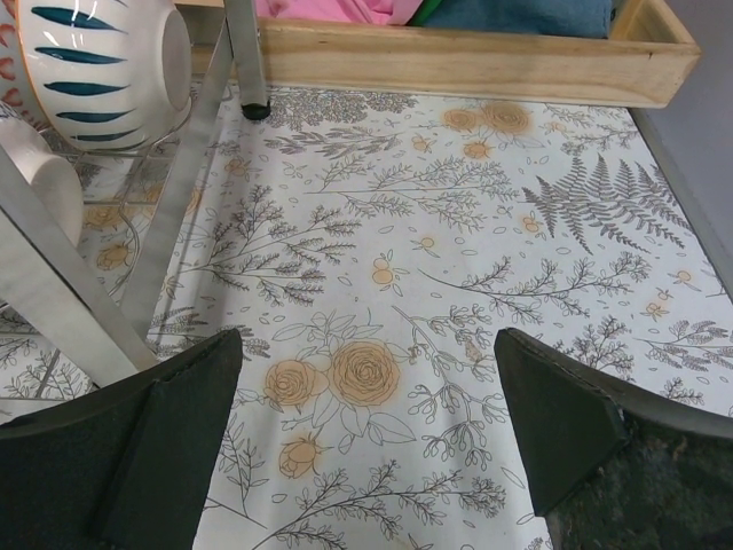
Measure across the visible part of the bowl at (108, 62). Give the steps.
Physical size ≈ 8.3 cm
Edges: (29, 75), (190, 75)
Size in the image = 190 − 29 = 161 px
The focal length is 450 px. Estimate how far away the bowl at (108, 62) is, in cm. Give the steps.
Distance = focal length × physical size / size in the image = 450 × 8.3 / 161 = 23.2 cm
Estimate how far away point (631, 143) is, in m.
0.38
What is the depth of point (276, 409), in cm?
23.4
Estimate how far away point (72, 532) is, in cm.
6.9
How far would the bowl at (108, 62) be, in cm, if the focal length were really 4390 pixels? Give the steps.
Distance = focal length × physical size / size in the image = 4390 × 8.3 / 161 = 226.3 cm
